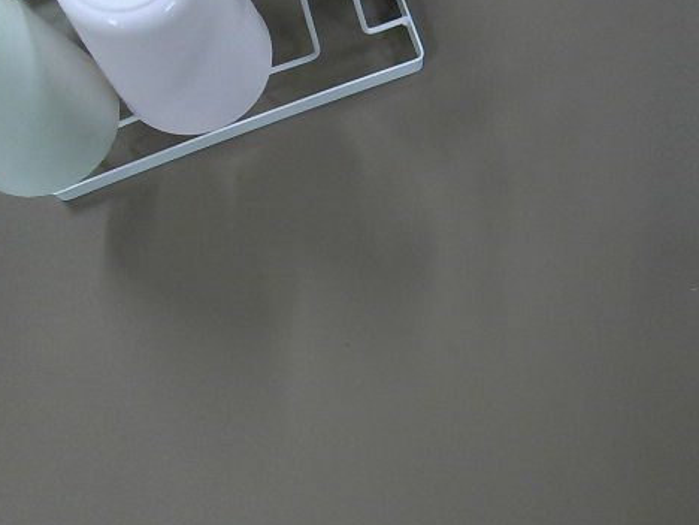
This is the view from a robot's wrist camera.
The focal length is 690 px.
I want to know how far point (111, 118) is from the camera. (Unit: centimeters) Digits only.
33
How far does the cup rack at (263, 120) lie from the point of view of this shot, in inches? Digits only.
16
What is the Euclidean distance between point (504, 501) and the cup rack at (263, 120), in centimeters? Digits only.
26
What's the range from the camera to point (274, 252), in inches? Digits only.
16
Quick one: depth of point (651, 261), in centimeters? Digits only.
39
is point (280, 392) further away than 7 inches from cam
yes
